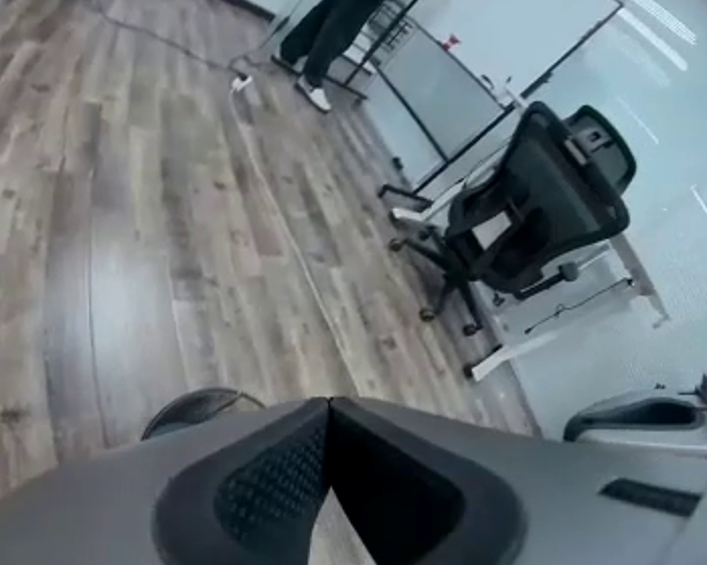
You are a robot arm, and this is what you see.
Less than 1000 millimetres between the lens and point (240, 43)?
No.
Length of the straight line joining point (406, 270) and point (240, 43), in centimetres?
Roughly 196.9 centimetres.
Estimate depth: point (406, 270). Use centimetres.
Roughly 154.4 centimetres.
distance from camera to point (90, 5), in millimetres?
Roughly 889 millimetres.
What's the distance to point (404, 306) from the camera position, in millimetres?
Roughly 1369 millimetres.
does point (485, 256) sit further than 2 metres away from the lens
No.
